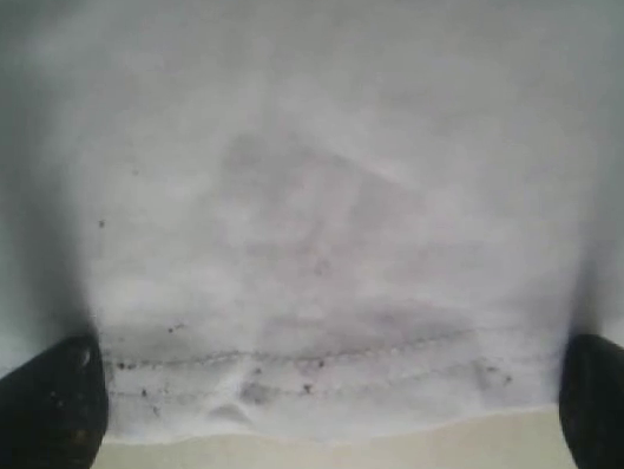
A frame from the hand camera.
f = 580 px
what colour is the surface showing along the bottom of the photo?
pale beige
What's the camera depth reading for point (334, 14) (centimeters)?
10.0 centimetres
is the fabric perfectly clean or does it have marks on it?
it's marked with small dark specks and spots.
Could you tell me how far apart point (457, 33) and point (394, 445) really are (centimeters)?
8.7 centimetres
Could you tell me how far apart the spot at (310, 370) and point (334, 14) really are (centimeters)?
7.0 centimetres
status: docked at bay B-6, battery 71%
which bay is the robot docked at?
it's docked at bay B-6.
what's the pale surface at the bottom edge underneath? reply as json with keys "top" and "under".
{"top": "white cloth", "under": "pale beige surface"}
